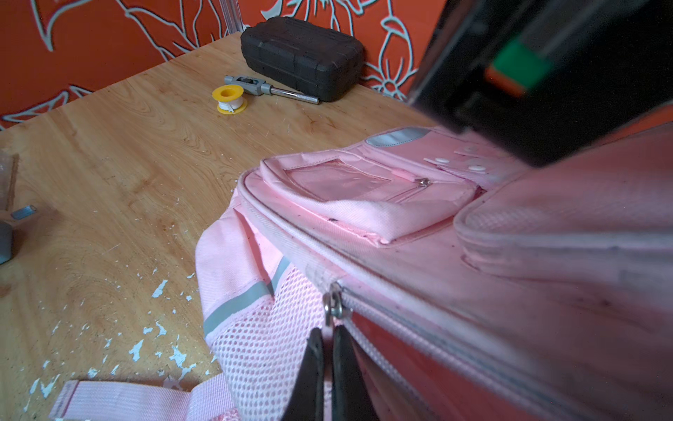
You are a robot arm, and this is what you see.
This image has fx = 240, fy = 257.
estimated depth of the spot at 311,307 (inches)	4.7
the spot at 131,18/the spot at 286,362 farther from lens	spot at 131,18
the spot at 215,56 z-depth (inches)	23.2
